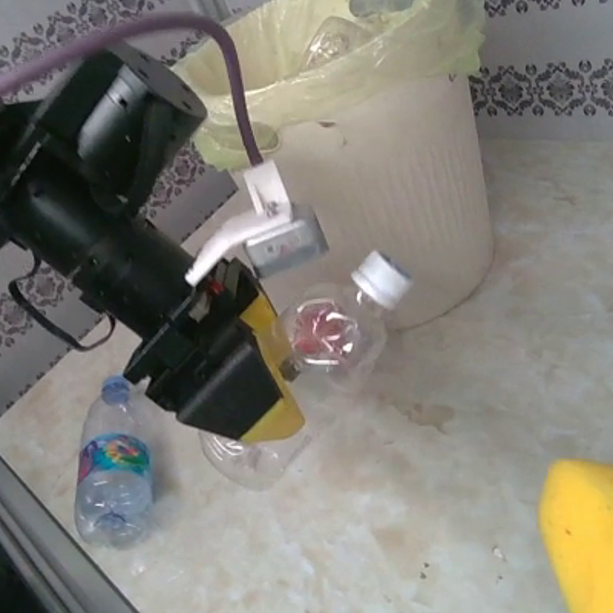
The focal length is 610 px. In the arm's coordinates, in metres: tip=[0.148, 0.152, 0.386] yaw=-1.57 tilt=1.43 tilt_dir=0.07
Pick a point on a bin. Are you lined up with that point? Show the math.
Bin: pixel (368, 132)
Where the gripper would land if lowered vertically: below the image
Offset right in the image ≈ 0.049 m
Offset up in the image ≈ 0.392 m
Image right, in the arm's axes = (cos(yaw), sin(yaw)) = (cos(-1.57), sin(-1.57)) = (0.001, -1.000)
Image up, in the arm's axes = (-sin(yaw), cos(yaw)) = (1.000, 0.001)
Move = offset right * image right + offset up * image up = 0.049 * (0.001, -1.000) + 0.392 * (1.000, 0.001) = (0.392, -0.049) m
Goal = tip + move = (0.148, 0.152) + (0.392, -0.049) = (0.540, 0.103) m
Length of the move = sqrt(0.392^2 + (-0.049)^2) = 0.395 m
Lined up (within 0.02 m)? 0.395 >= 0.02, so no
